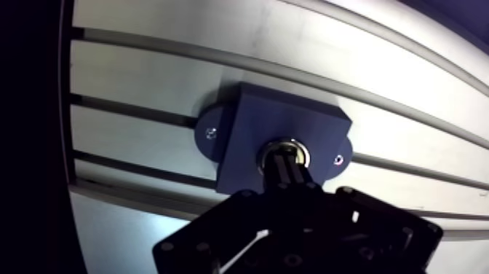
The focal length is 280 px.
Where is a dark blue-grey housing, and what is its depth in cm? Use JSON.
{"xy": [255, 124], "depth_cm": 16.9}
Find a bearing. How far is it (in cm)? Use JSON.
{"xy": [272, 149], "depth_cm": 17.4}
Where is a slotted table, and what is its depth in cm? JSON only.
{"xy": [145, 73], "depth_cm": 17.7}
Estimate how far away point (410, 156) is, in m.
0.213
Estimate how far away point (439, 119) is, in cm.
20.0
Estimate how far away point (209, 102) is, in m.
0.188
